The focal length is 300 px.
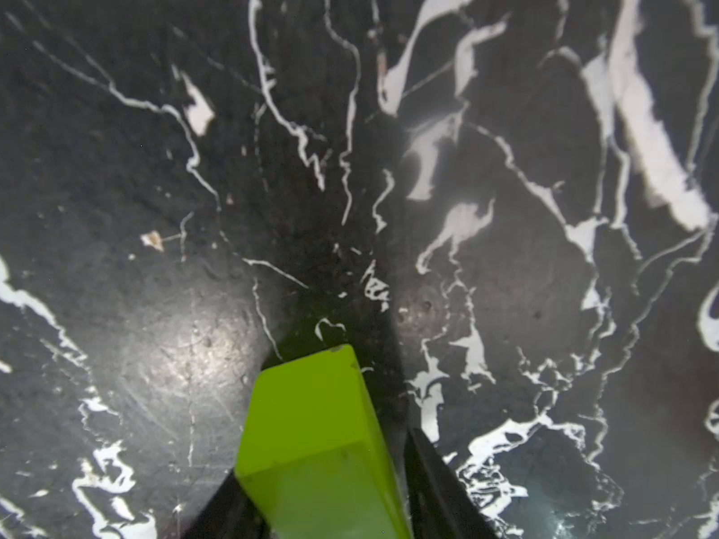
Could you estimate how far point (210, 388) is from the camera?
88mm

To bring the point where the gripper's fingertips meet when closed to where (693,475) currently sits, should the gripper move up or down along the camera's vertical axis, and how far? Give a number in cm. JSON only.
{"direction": "down", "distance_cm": 2.8}

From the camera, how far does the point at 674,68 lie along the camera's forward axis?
0.072 metres

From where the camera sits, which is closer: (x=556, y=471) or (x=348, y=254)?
(x=348, y=254)

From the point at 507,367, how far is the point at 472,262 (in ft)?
0.125

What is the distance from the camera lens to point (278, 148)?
6.7 centimetres

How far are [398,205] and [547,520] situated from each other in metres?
0.148

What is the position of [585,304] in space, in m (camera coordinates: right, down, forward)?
(0.067, 0.010, 0.093)

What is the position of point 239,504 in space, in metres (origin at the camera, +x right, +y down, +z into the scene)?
(-0.026, 0.047, 0.063)

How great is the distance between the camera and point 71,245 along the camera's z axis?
69mm

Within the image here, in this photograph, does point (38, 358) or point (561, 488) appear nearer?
point (38, 358)

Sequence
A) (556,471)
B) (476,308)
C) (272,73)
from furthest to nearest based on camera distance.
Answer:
(556,471) → (476,308) → (272,73)

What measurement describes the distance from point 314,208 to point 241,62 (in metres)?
0.031

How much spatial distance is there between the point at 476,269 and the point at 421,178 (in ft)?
0.093

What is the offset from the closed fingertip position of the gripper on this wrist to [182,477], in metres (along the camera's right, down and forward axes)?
(-0.061, 0.015, 0.006)

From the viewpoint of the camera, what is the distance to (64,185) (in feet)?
0.210

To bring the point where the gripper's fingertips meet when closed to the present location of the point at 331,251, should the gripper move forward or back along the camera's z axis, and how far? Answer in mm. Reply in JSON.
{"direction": "back", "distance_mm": 17}

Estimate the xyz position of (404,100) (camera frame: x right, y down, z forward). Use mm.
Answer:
(10, -34, 67)

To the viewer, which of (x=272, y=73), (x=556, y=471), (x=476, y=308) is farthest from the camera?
(x=556, y=471)

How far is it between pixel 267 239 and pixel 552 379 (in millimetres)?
100

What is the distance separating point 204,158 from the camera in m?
0.066

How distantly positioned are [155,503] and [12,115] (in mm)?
116

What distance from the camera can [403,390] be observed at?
0.097 m

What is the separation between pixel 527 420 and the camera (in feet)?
0.356

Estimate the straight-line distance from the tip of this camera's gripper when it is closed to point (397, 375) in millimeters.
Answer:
24

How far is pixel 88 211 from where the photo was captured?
0.218 feet

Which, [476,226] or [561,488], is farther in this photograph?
[561,488]
